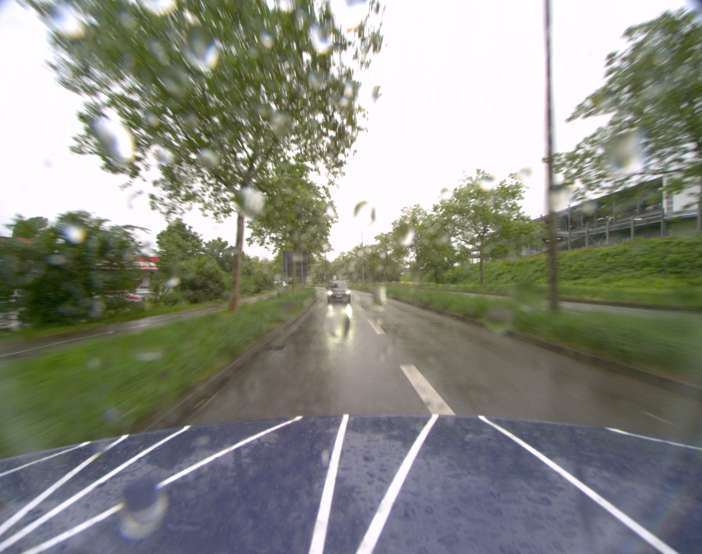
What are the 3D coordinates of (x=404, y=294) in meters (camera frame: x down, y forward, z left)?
(1.14, 17.41, -3.52)

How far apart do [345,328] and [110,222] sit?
12.9m

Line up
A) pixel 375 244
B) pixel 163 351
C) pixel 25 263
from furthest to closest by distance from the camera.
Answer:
pixel 375 244 > pixel 25 263 > pixel 163 351

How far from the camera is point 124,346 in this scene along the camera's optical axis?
6361 mm

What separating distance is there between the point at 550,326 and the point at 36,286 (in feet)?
55.2

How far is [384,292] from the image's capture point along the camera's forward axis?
2476 centimetres

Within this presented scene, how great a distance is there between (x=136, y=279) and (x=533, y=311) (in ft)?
53.0

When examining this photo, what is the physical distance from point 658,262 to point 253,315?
122 feet

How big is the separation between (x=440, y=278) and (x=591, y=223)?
148 feet

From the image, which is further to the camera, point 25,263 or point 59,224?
point 59,224

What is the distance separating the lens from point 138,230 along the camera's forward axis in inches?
527

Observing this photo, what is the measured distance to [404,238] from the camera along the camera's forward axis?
40552 mm

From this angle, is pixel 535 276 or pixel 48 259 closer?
pixel 48 259

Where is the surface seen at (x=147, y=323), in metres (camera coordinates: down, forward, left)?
(2.10, 11.78, 9.24)

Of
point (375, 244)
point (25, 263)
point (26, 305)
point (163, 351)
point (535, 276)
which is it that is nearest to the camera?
point (163, 351)

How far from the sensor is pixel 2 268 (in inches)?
324

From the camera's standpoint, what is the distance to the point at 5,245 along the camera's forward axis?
325 inches

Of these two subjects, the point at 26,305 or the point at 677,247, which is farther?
the point at 677,247

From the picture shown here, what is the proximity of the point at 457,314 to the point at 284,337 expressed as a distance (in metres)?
6.23

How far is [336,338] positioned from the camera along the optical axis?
7.66m

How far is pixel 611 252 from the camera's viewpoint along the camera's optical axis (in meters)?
33.5

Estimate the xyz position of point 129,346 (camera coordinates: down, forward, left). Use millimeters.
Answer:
(1696, 6338, 5424)

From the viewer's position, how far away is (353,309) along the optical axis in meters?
14.5
